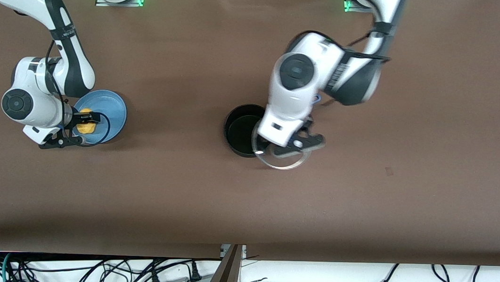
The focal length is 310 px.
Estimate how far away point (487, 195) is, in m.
1.018
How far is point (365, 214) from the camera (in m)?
0.995
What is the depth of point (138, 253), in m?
0.959
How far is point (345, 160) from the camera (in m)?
1.051
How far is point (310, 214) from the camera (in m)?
0.997
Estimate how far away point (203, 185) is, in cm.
102.6
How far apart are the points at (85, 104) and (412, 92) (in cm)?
119.4
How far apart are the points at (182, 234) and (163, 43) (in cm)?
70.3
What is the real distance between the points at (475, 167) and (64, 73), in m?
1.292
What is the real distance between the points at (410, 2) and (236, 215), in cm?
108.6
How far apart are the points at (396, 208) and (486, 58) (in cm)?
70.3
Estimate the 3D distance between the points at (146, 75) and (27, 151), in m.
0.482
